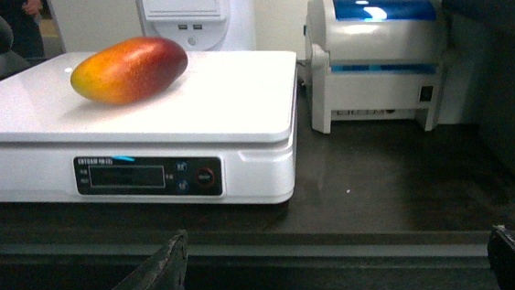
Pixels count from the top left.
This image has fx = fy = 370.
> In the real world, how wide is the mango at (134,69)? Round it.
2in
> What's your best estimate of how long the mango at (134,69) is?
a. 5in
b. 2in
a
> distance from camera to the scale at (129,151)?
a. 13in
b. 33in
c. 21in
a
> Camera-to-mango at (134,69) range?
a. 14in
b. 7in
c. 28in
a
